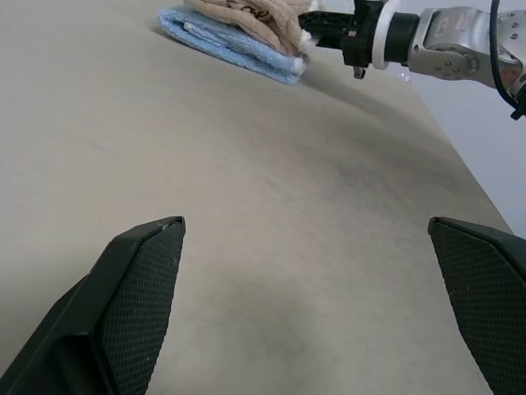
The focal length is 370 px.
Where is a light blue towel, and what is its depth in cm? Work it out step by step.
Location: (224, 41)
Opposite edges: (160, 14), (301, 74)
Apparent size = sqrt((301 - 160)**2 + (74 - 14)**2) = 153 px
True size ~ 17.7 cm
Distance from the camera = focal length * true size / apparent size = 370 * 17.7 / 153 = 42.8 cm
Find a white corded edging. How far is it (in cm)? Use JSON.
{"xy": [393, 5], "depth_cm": 36.0}
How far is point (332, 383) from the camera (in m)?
0.147
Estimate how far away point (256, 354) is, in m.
0.144
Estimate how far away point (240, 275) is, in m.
0.174
